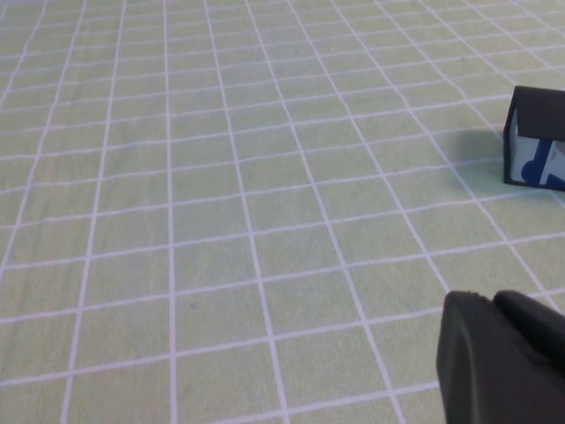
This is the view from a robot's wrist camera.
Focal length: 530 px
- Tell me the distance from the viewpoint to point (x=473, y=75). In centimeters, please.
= 47.6
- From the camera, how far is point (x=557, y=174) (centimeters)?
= 34.1
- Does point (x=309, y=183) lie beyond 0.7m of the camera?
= No
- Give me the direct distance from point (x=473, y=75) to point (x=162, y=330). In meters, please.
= 0.358
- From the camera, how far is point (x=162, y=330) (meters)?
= 0.278
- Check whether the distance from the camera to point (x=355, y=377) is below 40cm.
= Yes
